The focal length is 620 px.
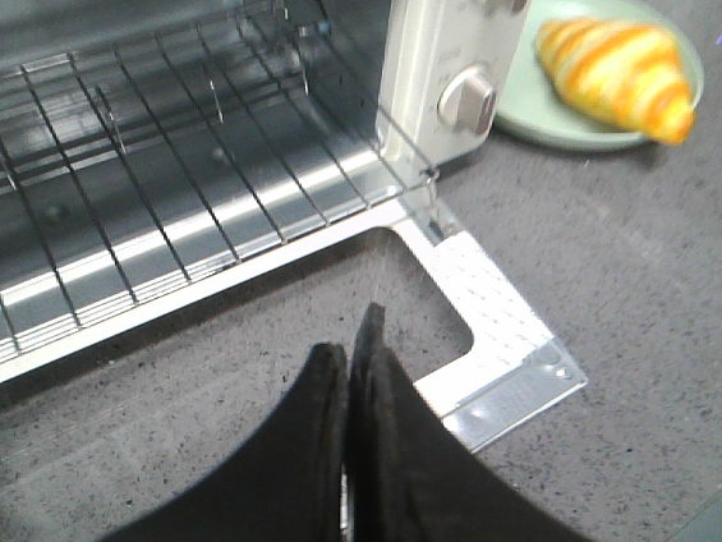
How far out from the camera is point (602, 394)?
0.332m

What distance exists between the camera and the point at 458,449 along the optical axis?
0.274ft

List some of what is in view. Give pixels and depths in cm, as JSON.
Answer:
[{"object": "bread", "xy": [616, 74], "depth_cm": 41.0}]

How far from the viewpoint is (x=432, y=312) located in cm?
35.0

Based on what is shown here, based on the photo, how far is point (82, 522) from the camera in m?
0.278

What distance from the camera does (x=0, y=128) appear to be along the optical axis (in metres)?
0.385

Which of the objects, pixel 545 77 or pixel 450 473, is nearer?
pixel 450 473

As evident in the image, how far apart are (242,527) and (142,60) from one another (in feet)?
1.380

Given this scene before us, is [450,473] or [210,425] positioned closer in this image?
[450,473]

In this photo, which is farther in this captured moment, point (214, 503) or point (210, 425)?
point (210, 425)

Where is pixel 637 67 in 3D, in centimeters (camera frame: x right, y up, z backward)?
(17.9, 13.2, -40.6)

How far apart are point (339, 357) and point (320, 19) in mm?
315

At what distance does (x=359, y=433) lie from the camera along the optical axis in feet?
0.334

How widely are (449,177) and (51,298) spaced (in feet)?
0.825

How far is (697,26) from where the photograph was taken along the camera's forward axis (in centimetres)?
55.3

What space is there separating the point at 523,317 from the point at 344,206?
0.367 feet

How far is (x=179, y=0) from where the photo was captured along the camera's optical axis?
0.424 m

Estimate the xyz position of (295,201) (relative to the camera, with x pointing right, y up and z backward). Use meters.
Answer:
(-0.036, 0.039, -0.346)
